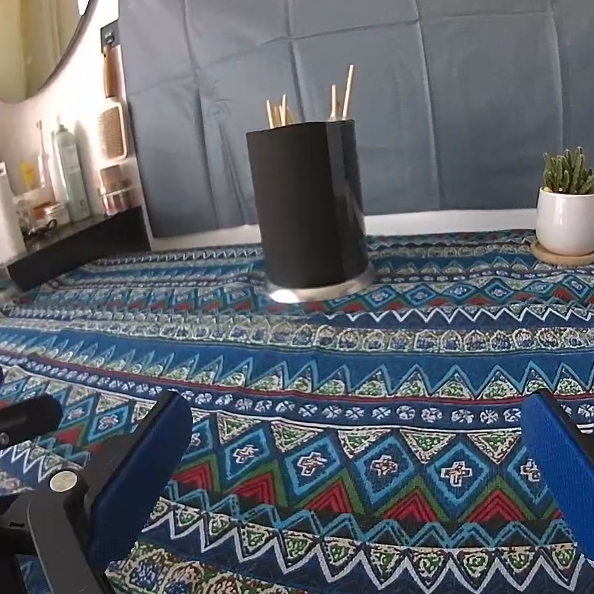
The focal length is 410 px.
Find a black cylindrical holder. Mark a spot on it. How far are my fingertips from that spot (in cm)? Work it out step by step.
Where the fingertips would meet: pixel (354, 392), depth ~ 12.9 cm
Black cylindrical holder: pixel (305, 167), depth ~ 34.9 cm
Ahead = object depth - fingertip depth = 34.9 - 12.9 = 22.0 cm
Right of the fingertips ~ -4.1 cm
Down from the fingertips ~ -13.3 cm
Straight-line distance = sqrt(ahead**2 + right**2 + down**2) = sqrt(22.0**2 + (-4.1)**2 + (-13.3)**2) = 26.0 cm
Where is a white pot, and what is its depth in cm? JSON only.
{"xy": [569, 218], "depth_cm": 38.1}
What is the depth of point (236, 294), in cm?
41.1
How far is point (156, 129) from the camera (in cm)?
70.3
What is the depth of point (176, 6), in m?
0.597
